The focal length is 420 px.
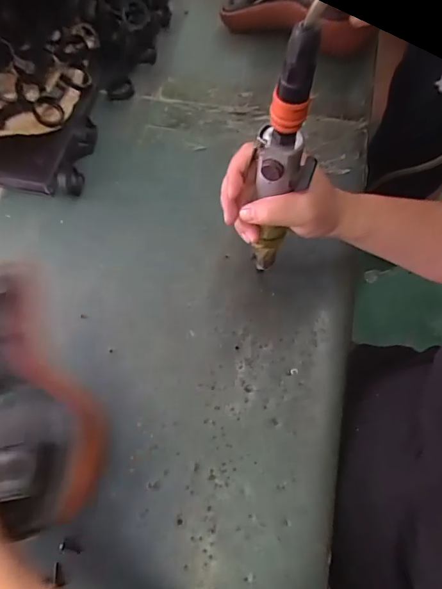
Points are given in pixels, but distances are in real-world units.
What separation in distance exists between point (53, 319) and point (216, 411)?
225 millimetres

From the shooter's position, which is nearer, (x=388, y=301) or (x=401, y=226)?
(x=401, y=226)

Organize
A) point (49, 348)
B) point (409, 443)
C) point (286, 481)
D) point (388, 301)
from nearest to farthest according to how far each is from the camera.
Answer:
point (409, 443)
point (286, 481)
point (49, 348)
point (388, 301)

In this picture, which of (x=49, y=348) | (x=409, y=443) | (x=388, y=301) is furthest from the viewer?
(x=388, y=301)

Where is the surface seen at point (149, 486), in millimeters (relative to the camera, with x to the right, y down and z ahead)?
(-75, 202, 443)

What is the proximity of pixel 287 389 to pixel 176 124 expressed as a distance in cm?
41.5

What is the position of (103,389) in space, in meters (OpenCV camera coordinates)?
(-0.135, 0.110, 0.485)

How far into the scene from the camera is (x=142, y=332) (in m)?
0.517

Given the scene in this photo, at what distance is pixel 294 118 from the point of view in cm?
31.0

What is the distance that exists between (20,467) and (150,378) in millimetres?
192

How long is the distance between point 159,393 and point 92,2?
0.574 m

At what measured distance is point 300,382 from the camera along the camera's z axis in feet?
1.577

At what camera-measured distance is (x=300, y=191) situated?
14.69 inches

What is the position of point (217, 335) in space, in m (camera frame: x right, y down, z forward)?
(-0.004, 0.050, 0.505)

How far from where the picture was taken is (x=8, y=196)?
58.6cm

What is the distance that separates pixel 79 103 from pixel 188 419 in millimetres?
489

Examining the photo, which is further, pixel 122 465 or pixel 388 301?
pixel 388 301

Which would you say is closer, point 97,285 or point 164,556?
point 164,556

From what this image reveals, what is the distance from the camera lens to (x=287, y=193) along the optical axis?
0.376 meters

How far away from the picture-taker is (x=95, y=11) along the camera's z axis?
62.4 centimetres

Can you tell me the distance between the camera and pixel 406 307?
128.9 cm

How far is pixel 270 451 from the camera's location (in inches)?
17.92

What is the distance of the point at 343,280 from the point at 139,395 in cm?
27.9
